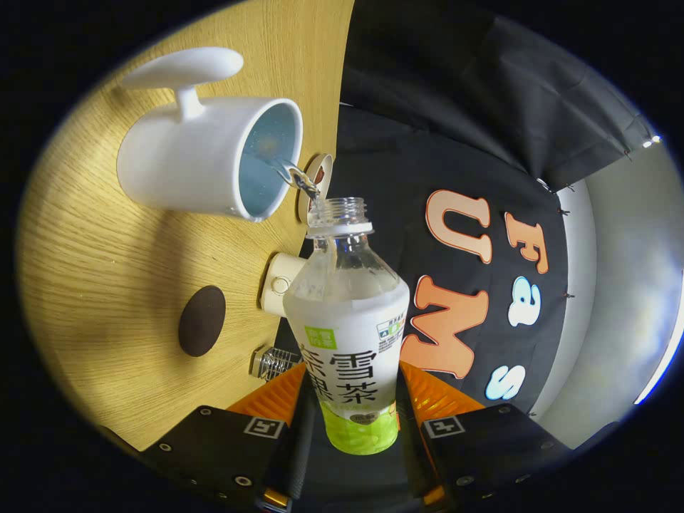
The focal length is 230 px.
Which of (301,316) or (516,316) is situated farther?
(516,316)

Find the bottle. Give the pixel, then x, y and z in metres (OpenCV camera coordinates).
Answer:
(350, 313), at (0.003, 0.024, 0.081)

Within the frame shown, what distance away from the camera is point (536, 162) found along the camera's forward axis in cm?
78.6

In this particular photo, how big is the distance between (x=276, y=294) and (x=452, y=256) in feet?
1.906

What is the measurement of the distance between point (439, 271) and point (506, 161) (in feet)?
2.677

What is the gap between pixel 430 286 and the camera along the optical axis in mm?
674

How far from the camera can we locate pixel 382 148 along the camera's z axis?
0.810 m

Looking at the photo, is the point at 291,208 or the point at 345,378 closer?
the point at 345,378

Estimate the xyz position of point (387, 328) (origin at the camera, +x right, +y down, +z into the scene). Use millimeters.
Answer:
(18, 33, 88)

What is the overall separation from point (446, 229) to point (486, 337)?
46.1 cm

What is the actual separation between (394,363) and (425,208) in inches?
29.67

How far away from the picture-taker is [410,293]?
2.168 ft

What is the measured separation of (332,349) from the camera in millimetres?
88

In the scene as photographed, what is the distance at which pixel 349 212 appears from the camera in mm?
92

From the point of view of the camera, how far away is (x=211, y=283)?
0.240 metres

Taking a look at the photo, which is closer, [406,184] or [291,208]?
[291,208]

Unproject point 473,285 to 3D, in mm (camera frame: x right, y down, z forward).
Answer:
(441, 108, 693)

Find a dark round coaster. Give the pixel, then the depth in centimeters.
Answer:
(201,320), 22.5 centimeters

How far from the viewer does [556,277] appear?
0.789 metres

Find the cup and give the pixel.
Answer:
[208,167]

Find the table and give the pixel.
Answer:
(108, 285)
